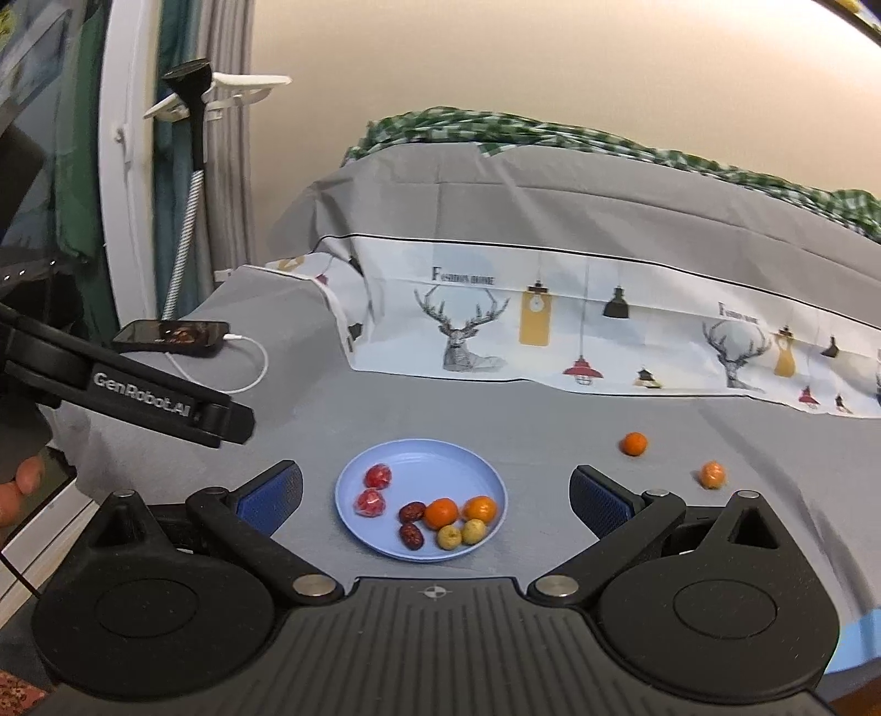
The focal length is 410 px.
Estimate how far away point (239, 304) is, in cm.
57.1
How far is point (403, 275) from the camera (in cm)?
83.1
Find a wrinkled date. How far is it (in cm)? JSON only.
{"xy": [411, 538], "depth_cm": 41.2}
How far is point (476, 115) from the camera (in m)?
0.83
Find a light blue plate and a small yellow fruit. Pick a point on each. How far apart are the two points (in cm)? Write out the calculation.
Light blue plate: at (429, 471), depth: about 52.5 cm
Small yellow fruit: at (475, 528), depth: about 41.4 cm
Gap across the image: about 6.2 cm
Depth gap = 52.5 - 41.4 = 11.1 cm
Distance = sqrt(gap across the image^2 + depth gap^2) = sqrt(6.2^2 + 11.1^2) = 12.7 cm
